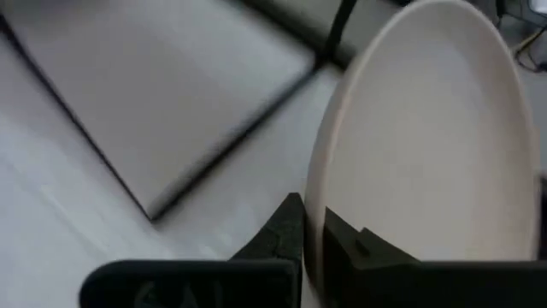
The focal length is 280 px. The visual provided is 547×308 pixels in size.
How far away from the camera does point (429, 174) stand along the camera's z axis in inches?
6.10

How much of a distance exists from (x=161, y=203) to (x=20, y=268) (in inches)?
2.82

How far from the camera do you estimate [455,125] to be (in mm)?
163

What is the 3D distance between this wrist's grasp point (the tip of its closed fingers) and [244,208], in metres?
0.074

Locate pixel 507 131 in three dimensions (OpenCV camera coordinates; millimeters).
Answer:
(153, -16, 179)

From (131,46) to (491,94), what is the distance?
0.257 meters

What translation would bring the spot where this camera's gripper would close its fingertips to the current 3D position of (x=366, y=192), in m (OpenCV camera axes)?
(0.032, -0.001, 0.018)

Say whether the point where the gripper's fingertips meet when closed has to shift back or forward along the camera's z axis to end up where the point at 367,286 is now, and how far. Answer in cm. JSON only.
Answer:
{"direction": "back", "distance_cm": 5.9}

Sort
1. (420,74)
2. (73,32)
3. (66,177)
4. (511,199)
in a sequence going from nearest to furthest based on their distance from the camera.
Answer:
(420,74), (66,177), (511,199), (73,32)

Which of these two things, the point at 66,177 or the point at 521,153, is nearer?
the point at 66,177

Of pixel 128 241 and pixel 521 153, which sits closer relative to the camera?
pixel 128 241

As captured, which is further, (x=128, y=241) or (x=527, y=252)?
(x=527, y=252)

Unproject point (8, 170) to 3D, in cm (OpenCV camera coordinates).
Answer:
(-15.2, 0.9, 15.6)

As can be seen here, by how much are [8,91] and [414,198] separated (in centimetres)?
25.7

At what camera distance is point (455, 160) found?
16.6cm

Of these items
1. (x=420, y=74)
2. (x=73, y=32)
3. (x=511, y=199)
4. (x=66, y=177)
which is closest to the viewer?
(x=420, y=74)

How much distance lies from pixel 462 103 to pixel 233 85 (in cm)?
15.9

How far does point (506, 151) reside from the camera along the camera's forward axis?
0.595ft

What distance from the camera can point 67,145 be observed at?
16.9 centimetres

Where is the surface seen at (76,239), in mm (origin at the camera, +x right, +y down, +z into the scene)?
(-108, 46, 149)

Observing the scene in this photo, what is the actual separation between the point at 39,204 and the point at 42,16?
0.500 feet

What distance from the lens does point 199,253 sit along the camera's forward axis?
159 mm

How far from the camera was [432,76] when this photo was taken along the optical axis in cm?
14.6

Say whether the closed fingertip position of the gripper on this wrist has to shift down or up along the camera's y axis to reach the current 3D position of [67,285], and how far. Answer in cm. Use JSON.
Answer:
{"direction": "down", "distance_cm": 4.8}

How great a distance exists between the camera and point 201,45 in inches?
9.19

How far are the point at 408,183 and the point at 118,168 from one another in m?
0.170

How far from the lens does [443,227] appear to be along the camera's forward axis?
0.529 ft
